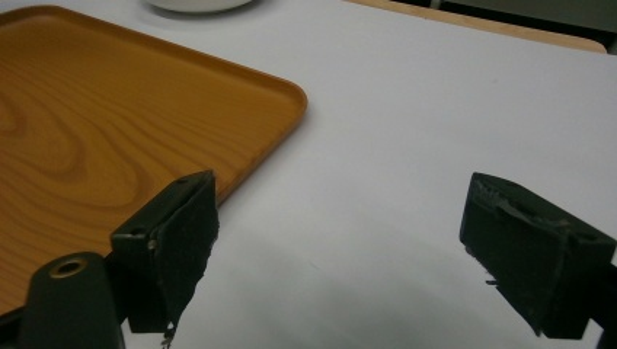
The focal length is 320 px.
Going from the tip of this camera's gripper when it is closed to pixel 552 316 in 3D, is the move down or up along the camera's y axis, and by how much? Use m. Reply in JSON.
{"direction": "down", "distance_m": 0.021}

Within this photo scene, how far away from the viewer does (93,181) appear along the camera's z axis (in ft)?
0.641

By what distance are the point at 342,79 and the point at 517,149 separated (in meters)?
0.147

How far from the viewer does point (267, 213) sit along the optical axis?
0.600 ft

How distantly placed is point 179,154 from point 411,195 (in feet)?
0.500

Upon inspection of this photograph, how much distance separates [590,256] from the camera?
0.199 ft

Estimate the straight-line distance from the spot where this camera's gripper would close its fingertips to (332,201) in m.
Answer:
0.077

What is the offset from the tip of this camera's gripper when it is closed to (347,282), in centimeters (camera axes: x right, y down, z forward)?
(1.1, 4.5, 4.3)

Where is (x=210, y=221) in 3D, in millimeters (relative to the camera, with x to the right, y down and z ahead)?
(-27, 13, 88)

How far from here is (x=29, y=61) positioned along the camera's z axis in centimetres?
29.7

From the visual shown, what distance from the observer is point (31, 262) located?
15.9cm

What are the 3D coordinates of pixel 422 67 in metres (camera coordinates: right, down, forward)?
(0.109, -0.102, 0.296)

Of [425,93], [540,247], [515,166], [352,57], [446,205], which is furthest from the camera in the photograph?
[352,57]

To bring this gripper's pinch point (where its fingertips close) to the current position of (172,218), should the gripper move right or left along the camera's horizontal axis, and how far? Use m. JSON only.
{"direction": "left", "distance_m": 0.039}

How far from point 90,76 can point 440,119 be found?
11.86 inches

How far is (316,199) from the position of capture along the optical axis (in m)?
0.189

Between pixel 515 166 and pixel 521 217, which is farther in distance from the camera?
pixel 515 166

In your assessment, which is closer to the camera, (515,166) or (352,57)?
(515,166)

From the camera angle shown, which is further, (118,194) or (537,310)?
(118,194)

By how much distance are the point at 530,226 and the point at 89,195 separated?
0.707 feet

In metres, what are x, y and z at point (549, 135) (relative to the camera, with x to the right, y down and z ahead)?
(0.179, -0.029, 0.231)

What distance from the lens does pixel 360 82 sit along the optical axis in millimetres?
279

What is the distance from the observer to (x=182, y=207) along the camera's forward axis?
0.244ft

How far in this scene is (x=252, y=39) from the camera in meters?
0.335

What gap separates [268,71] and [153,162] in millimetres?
137

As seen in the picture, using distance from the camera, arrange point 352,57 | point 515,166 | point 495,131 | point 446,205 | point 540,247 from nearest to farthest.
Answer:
point 540,247
point 446,205
point 515,166
point 495,131
point 352,57

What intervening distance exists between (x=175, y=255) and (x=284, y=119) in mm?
176
